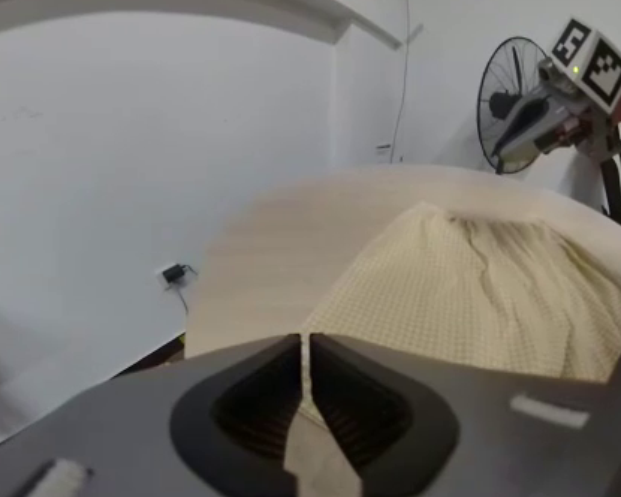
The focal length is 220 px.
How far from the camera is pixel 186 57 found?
505mm

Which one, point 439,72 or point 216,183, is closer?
point 216,183

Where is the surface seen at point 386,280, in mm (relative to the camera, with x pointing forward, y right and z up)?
(244, 84, -37)

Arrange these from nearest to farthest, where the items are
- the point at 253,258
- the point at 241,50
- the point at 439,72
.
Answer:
the point at 253,258
the point at 241,50
the point at 439,72

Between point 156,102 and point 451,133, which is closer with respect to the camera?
point 156,102

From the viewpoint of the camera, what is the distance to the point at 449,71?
43.36 inches

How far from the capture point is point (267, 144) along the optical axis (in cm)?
88.0

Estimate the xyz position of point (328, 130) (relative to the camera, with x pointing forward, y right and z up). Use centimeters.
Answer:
(113.8, 10.0, 64.7)

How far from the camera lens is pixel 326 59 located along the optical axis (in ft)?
3.014

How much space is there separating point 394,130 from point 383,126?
0.157 metres

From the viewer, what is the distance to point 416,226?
1.112ft

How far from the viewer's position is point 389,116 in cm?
136.1

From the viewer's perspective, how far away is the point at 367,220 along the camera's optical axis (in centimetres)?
36.6

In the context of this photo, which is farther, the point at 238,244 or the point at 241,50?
the point at 241,50

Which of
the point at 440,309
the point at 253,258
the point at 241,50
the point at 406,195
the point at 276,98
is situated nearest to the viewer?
the point at 440,309

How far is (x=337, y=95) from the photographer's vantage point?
1062mm

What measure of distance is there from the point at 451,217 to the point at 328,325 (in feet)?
1.008

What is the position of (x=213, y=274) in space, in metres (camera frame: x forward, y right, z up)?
(0.263, -0.118, -0.033)

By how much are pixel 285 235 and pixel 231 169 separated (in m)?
0.606

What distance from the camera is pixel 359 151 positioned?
4.272ft

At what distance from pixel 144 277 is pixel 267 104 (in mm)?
814

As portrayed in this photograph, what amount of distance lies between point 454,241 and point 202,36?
0.900m

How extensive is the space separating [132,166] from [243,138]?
413 millimetres
